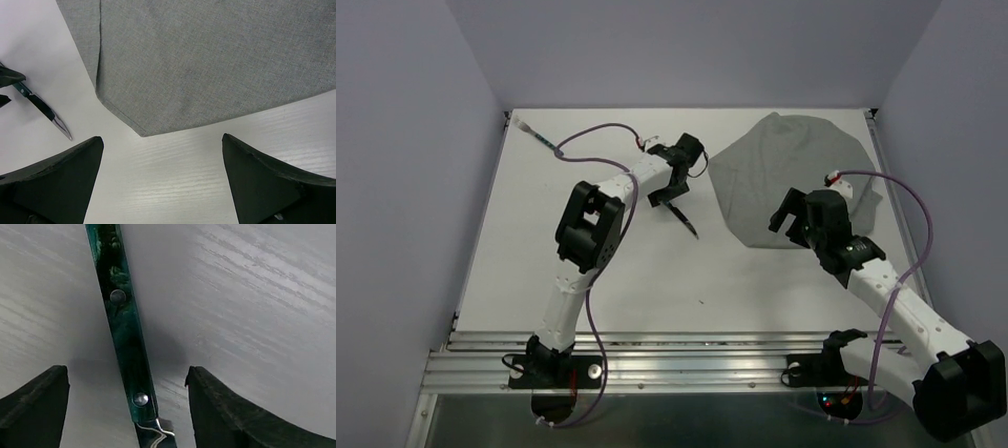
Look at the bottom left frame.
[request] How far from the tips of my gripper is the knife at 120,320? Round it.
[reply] 2 centimeters
